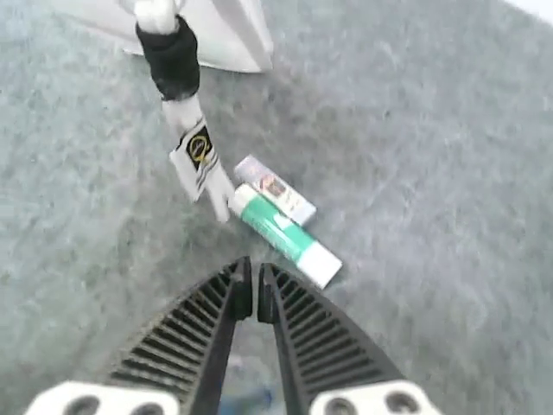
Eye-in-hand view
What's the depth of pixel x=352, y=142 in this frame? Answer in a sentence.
It's 298 mm away.

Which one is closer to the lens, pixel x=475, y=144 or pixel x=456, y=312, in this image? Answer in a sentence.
It looks like pixel x=456, y=312 is nearer.

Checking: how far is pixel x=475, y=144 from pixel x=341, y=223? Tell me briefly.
126 mm

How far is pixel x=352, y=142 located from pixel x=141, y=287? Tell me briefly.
roughly 182 mm

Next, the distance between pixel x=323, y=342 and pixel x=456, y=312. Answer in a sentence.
That's roughly 176 mm.

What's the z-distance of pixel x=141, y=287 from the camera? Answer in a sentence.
Its depth is about 247 mm.

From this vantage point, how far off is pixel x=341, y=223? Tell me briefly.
About 268 mm.

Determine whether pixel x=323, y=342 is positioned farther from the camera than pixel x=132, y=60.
Nope.

